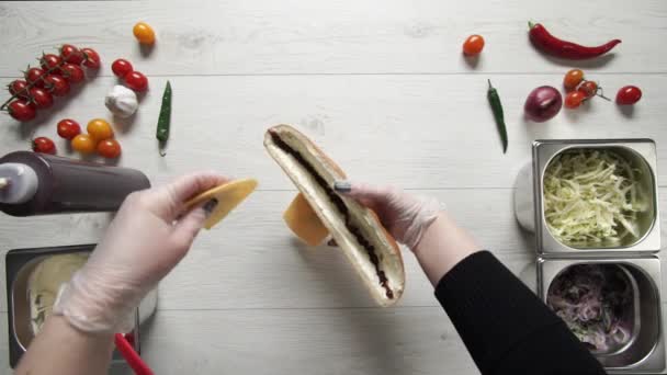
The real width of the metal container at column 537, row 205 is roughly 17.7 centimeters.
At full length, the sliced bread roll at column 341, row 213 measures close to 25.2 centimeters.
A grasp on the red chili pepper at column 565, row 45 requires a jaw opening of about 2.5 centimeters.
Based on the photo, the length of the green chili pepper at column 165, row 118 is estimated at 10.5 centimeters.
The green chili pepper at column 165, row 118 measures 1.7 centimeters across.
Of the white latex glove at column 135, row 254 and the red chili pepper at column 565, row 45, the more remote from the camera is the red chili pepper.
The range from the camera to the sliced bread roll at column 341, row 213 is 57.3 centimeters.
